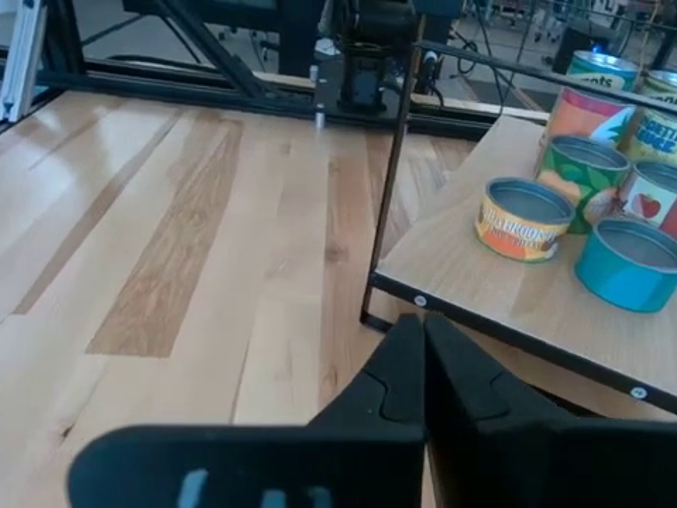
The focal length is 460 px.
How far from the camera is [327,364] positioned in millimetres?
279

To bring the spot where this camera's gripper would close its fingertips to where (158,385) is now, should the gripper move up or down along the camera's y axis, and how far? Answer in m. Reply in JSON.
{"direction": "down", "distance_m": 0.054}

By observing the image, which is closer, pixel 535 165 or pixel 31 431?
pixel 31 431

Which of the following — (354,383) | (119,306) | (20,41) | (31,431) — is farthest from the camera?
(20,41)

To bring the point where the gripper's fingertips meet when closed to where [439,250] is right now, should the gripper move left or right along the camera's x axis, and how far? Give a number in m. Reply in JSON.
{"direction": "right", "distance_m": 0.052}

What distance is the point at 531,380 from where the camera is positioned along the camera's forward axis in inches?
11.10

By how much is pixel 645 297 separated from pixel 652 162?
5.44 inches

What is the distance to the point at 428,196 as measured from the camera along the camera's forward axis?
1.545 feet

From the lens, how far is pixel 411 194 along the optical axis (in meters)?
0.473

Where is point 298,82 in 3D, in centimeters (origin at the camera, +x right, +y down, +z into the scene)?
(-5.8, -25.5, 68.2)

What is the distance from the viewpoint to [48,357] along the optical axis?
0.869 ft

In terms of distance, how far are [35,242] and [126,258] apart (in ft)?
0.219

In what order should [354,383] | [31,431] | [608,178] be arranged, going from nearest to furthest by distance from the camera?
[354,383] → [31,431] → [608,178]

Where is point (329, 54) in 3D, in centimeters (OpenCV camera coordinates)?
(-1.1, -25.9, 59.2)

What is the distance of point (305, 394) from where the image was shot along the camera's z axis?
260 mm

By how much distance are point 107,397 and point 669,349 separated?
31.8cm

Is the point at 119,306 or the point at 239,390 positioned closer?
the point at 239,390

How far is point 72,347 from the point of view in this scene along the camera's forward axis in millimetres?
272

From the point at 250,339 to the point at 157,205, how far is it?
0.587 ft

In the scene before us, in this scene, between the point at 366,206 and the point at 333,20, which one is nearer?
the point at 366,206

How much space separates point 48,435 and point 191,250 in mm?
160

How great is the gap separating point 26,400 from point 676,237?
1.398 ft

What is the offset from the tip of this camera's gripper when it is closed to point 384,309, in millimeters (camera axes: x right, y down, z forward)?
(15, 21, 217)

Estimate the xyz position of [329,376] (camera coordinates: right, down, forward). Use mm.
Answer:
(-5, 73, 272)

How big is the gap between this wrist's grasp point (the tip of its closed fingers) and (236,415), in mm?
170

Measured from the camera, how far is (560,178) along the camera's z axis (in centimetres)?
34.1

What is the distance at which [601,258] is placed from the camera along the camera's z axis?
0.284 meters
